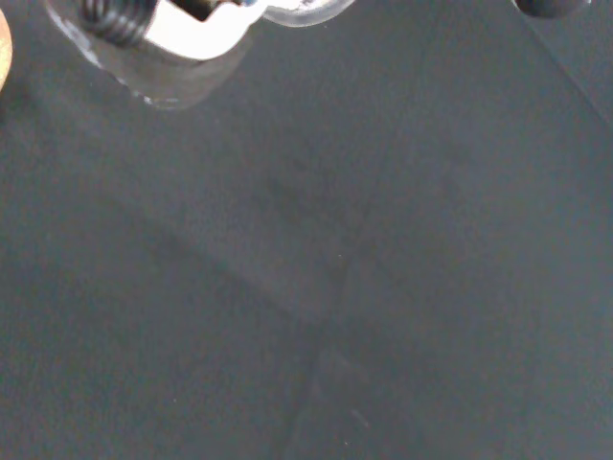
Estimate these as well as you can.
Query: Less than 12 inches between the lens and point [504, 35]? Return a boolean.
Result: False
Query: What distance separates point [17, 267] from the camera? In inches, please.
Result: 10.9
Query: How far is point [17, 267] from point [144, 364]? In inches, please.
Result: 3.1
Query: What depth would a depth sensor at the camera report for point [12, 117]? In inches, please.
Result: 11.3
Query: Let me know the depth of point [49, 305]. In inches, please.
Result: 11.1
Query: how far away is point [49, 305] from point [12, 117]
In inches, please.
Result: 3.7
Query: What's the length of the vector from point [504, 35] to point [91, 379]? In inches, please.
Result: 19.5
